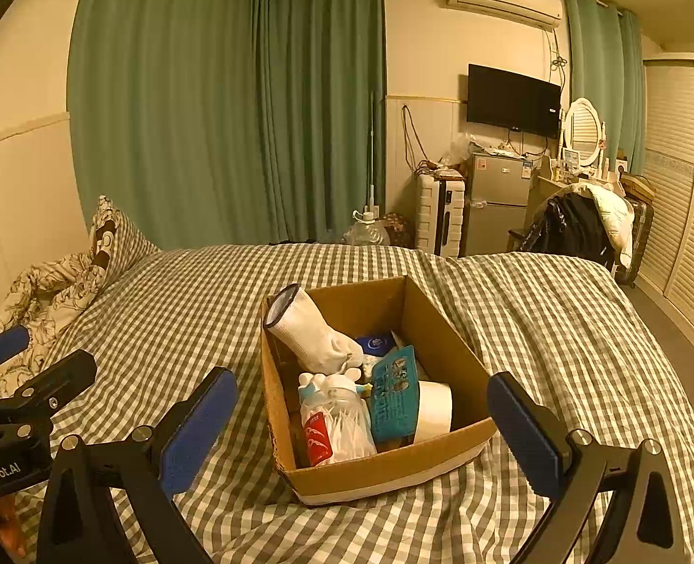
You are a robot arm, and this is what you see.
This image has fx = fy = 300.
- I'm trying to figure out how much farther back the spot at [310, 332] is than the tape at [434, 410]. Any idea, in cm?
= 7.7
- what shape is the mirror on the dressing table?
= oval
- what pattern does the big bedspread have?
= It has a checked gingham pattern in dark and white.
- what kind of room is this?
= It looks like a bedroom.
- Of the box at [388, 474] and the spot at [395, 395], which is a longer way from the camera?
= spot at [395, 395]
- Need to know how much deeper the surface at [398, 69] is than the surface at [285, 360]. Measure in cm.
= 130.1
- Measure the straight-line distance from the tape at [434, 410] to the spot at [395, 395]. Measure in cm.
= 6.1
